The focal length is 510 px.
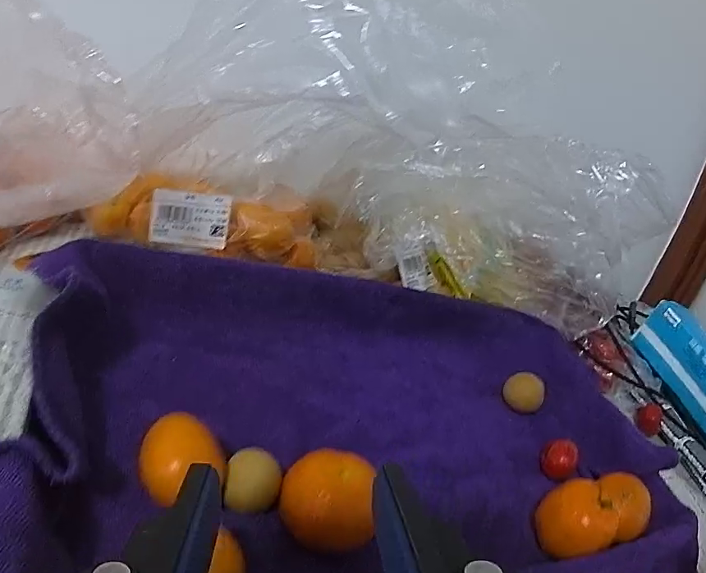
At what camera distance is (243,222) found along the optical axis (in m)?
0.34

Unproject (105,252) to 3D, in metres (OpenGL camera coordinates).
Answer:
(-0.133, 0.021, -0.249)

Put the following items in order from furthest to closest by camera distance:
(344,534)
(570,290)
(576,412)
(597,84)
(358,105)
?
(597,84) > (570,290) > (576,412) > (358,105) > (344,534)

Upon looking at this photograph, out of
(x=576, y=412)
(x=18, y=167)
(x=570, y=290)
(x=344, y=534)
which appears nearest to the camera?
(x=344, y=534)

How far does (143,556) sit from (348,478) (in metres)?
0.12

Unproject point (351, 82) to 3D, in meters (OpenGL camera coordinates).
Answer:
(0.001, 0.081, -0.188)

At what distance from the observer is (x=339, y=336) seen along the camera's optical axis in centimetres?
31.2

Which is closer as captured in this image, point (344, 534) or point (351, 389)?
point (344, 534)

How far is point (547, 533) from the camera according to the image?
0.21 m

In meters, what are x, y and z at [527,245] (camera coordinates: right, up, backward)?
(0.127, 0.032, -0.351)

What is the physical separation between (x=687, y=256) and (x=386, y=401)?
599 mm

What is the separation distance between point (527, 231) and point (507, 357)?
3.67 inches

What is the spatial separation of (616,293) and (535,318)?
69 mm

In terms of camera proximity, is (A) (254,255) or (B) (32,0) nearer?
(B) (32,0)

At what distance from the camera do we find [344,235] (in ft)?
1.16

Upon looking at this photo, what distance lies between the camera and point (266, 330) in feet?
0.95

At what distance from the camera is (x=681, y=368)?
406 mm

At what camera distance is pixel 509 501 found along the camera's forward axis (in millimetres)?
241

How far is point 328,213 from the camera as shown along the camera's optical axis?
0.36m

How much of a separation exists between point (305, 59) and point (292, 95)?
0.055 ft

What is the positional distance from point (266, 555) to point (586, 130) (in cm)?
55.0

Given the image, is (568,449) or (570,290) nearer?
(568,449)

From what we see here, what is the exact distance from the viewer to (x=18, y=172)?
0.22 meters
